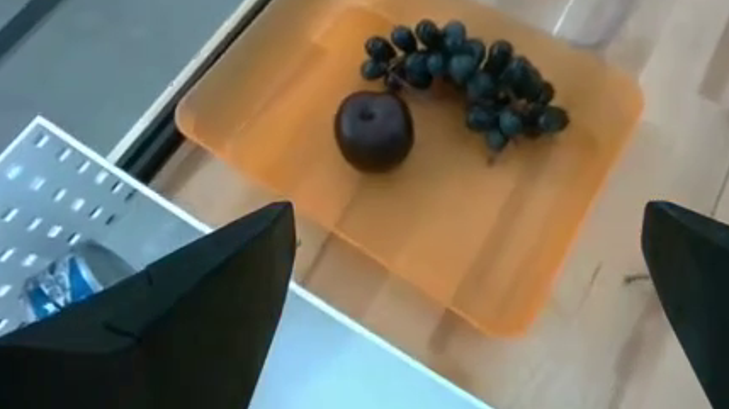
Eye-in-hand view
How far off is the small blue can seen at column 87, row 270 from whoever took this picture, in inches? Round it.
Approximately 11 inches.

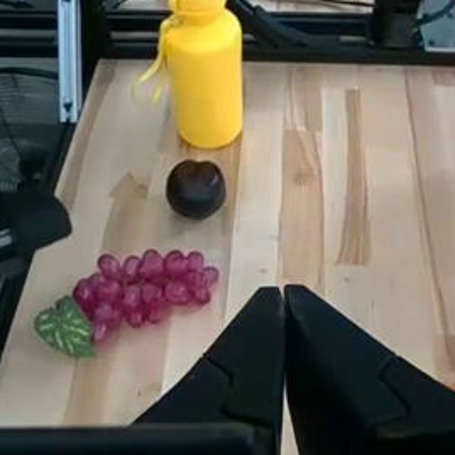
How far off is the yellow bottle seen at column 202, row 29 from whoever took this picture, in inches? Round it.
Approximately 19 inches.

